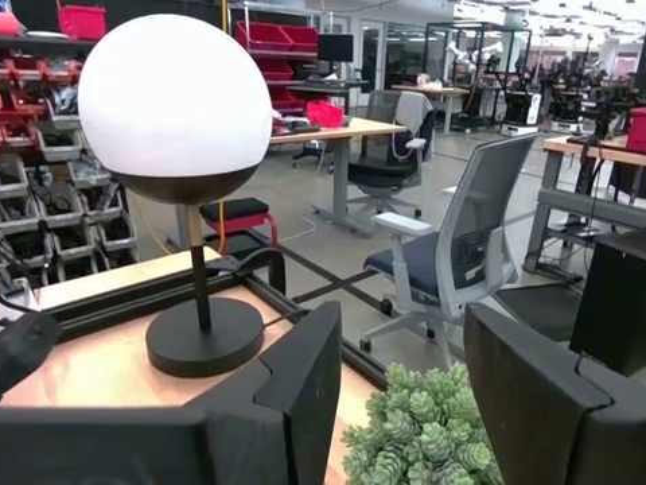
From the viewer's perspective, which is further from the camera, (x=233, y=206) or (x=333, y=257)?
(x=333, y=257)

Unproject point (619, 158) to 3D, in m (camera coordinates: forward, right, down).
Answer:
(2.006, 1.460, -0.415)

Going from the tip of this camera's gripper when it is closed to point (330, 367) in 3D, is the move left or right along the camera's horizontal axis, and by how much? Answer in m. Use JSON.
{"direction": "left", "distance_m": 0.018}

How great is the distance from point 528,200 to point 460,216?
229.8 centimetres

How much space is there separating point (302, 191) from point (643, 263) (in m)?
2.874

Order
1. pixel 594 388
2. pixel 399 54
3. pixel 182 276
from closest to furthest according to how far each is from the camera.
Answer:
pixel 594 388 → pixel 182 276 → pixel 399 54

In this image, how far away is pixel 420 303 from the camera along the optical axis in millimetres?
1659

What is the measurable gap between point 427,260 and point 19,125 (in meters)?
1.709

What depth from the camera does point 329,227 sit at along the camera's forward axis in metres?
3.226

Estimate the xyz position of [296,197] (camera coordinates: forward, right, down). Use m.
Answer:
(3.853, -0.222, -0.396)

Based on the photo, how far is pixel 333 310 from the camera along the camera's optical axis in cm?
10.0

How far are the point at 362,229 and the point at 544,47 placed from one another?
3.654m

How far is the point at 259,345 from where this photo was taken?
58.1cm

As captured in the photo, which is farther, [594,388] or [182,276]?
[182,276]

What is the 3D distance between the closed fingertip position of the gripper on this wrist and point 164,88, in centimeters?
38.9

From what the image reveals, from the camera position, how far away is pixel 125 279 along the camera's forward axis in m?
0.750

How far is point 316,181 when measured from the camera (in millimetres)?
4311

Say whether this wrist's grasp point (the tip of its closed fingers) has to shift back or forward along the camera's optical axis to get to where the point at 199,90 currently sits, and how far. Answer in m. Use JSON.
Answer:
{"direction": "forward", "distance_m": 0.321}

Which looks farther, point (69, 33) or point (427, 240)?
point (69, 33)

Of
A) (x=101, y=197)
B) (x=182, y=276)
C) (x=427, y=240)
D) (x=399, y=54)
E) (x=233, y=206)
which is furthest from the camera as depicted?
(x=399, y=54)

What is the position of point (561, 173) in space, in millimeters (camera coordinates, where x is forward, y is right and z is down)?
(2598, 1501, -436)

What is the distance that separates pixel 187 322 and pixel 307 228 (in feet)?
8.534

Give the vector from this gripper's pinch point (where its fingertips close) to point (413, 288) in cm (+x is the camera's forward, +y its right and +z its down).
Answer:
(157.2, 34.0, 16.3)

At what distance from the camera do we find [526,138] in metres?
1.454

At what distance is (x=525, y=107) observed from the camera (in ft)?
16.305

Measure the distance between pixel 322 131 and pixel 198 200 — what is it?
7.356ft

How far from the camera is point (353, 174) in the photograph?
319.4cm
